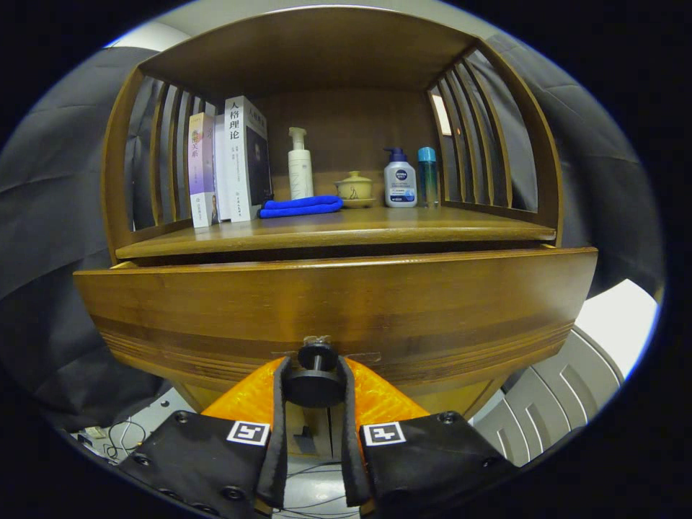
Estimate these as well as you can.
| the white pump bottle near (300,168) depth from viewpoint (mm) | 399 |
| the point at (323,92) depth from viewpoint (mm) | 432 |
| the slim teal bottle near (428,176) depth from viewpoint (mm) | 425 |
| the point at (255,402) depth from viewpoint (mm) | 80 |
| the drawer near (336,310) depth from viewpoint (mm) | 137 |
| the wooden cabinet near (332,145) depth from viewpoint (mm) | 481 |
